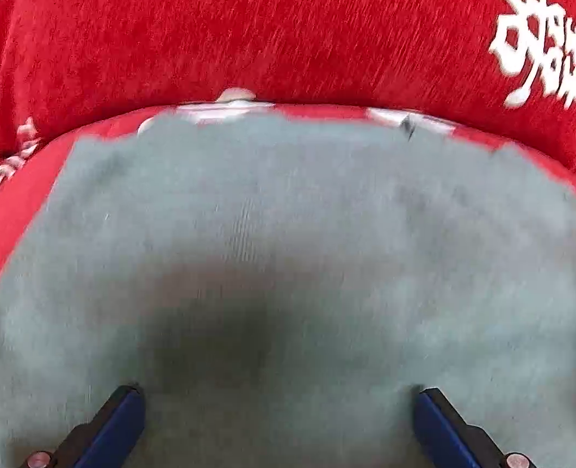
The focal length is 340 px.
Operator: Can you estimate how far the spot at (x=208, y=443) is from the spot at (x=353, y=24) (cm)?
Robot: Approx. 31.9 centimeters.
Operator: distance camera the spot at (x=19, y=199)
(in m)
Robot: Approx. 0.213 meters.
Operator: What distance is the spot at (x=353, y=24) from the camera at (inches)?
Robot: Approx. 10.1 inches.
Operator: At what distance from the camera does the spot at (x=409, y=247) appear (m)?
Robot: Approx. 0.148 meters.
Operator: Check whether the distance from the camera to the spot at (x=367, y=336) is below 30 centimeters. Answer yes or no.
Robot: Yes.
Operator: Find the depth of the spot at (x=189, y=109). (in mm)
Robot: Approx. 312 millimeters.
